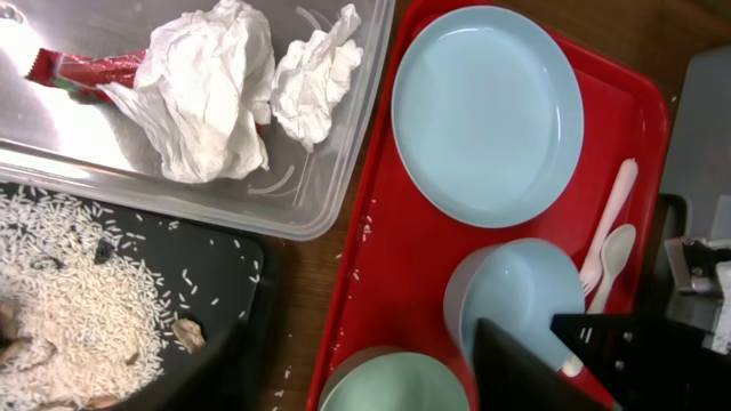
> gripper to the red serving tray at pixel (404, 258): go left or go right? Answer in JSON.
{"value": "right"}
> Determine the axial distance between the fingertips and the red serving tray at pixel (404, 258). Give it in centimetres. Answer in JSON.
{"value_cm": 18.9}
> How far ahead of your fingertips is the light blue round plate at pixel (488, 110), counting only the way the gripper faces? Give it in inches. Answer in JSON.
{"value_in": 10.3}
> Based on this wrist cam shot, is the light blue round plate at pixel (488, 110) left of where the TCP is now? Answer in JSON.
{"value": false}
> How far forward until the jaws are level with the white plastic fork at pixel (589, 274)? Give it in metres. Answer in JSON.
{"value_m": 0.217}
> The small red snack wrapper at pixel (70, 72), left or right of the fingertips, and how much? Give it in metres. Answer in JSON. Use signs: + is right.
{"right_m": -0.180}
